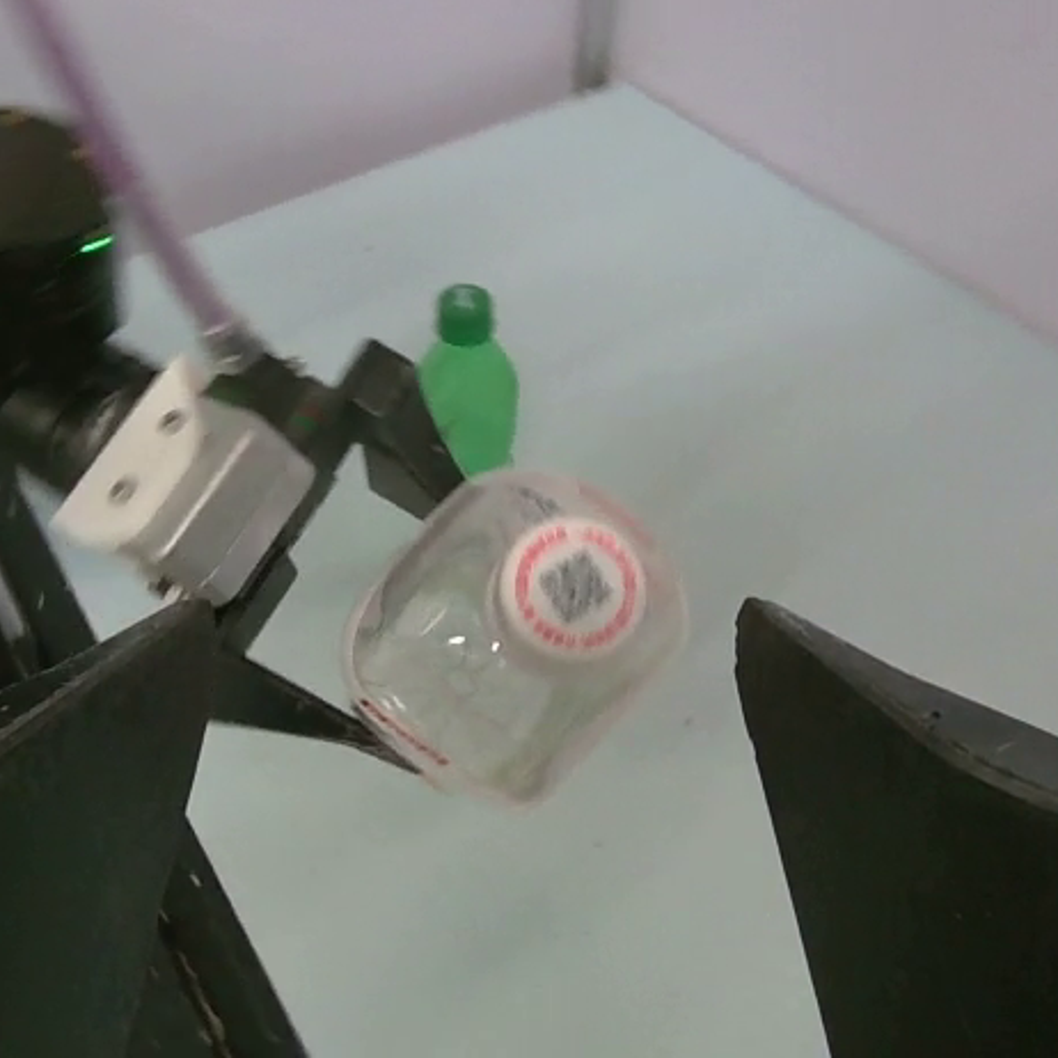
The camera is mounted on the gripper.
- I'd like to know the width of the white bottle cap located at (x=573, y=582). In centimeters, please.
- roughly 2.9 cm
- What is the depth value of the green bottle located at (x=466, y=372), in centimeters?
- roughly 48.4 cm
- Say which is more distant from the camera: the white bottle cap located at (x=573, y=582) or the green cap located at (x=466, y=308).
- the green cap
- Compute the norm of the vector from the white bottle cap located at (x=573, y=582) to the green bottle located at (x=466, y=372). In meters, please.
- roughly 0.321 m
